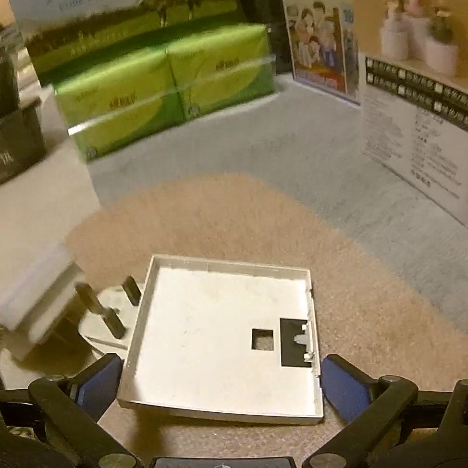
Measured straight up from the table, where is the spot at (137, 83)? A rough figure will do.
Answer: 67 millimeters.
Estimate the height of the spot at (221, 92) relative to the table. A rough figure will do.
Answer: 24 millimeters.
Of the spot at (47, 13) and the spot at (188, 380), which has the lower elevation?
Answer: The spot at (188, 380).
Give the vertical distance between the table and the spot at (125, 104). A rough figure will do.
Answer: 50 millimeters.
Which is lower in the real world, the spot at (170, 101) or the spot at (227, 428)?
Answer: The spot at (227, 428).
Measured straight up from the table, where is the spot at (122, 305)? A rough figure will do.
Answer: 23 millimeters.
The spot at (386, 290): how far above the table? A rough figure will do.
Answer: 0 millimeters.
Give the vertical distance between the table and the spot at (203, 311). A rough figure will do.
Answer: 18 millimeters.
